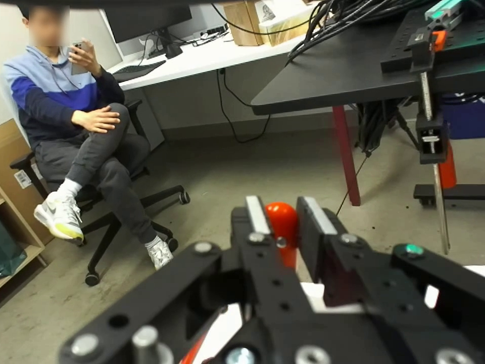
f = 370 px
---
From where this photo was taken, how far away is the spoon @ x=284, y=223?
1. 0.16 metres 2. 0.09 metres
1.
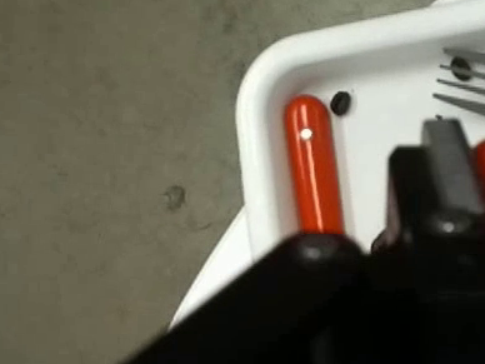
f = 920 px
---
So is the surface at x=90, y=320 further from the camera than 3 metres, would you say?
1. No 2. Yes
1.
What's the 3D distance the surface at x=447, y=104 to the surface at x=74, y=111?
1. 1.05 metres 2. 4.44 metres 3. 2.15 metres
1.
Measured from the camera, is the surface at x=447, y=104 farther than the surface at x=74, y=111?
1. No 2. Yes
1.
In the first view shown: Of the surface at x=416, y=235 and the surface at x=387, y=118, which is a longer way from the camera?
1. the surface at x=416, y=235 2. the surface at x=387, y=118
1.
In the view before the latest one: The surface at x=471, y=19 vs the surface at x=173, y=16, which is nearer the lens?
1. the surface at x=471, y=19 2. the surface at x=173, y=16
1.
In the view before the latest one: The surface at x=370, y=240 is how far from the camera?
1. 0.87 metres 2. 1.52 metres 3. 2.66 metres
2.
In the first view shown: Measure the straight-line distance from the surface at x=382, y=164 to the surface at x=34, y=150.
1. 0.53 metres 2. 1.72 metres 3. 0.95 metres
2.
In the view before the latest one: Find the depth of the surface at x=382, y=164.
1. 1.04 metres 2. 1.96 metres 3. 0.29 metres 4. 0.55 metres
2.
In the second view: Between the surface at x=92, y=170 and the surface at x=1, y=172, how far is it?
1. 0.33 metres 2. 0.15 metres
2.
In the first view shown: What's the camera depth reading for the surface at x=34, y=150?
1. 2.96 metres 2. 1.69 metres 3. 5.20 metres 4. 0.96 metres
2.
